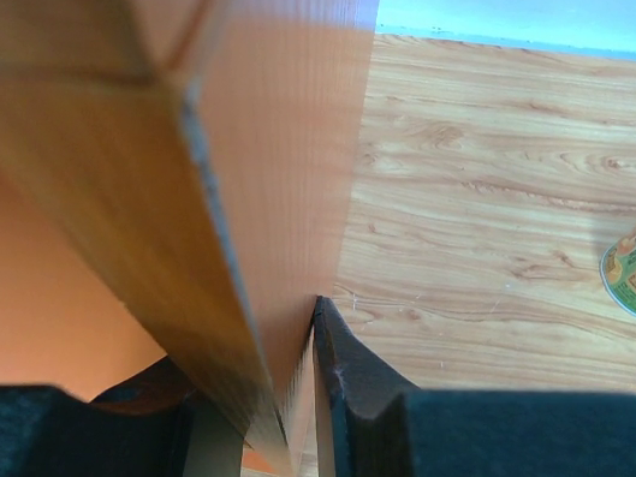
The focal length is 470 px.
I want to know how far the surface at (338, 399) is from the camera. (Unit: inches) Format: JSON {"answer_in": 2.8}
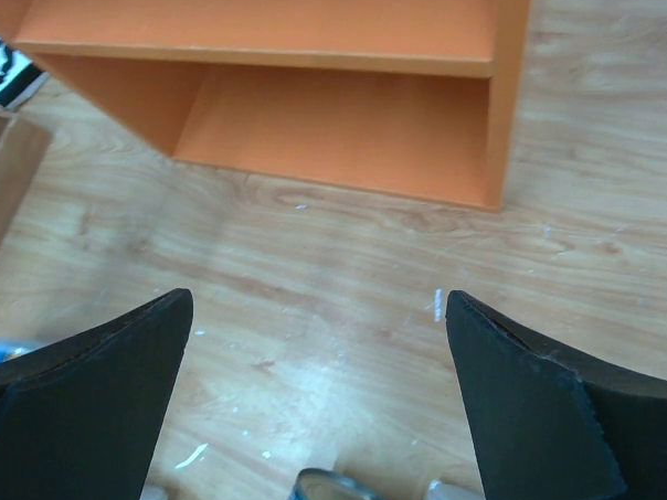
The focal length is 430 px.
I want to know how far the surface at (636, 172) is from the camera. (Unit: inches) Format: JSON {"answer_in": 12.9}
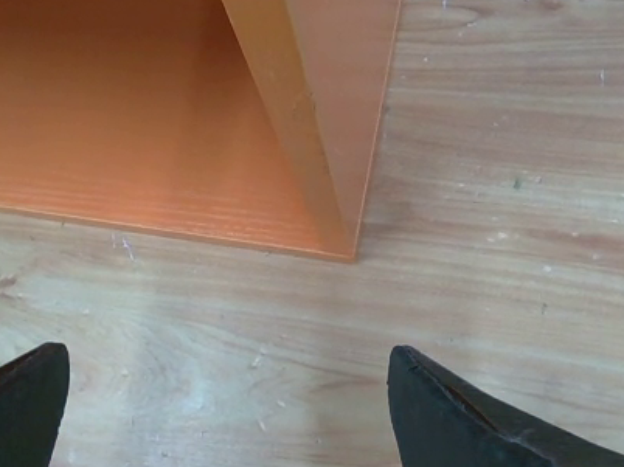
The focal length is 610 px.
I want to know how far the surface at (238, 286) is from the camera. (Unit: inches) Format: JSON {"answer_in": 10.7}
